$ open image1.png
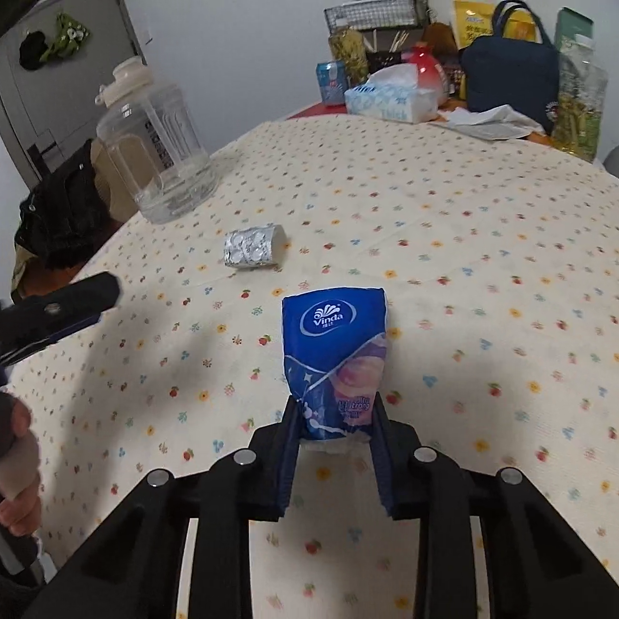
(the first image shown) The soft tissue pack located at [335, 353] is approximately four centimetres in width.
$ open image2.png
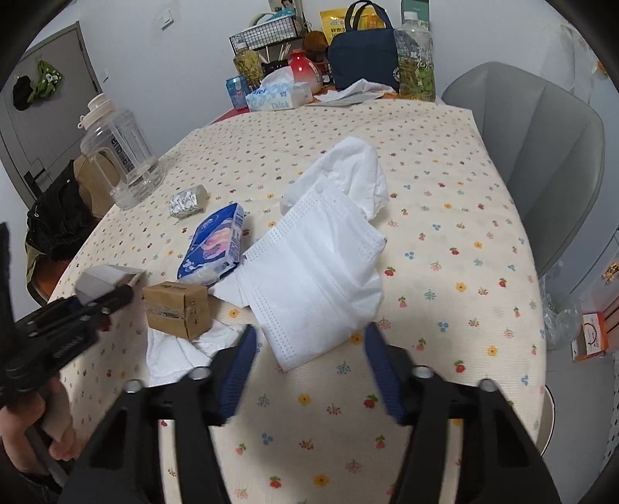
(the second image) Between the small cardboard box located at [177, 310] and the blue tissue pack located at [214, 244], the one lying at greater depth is the blue tissue pack.
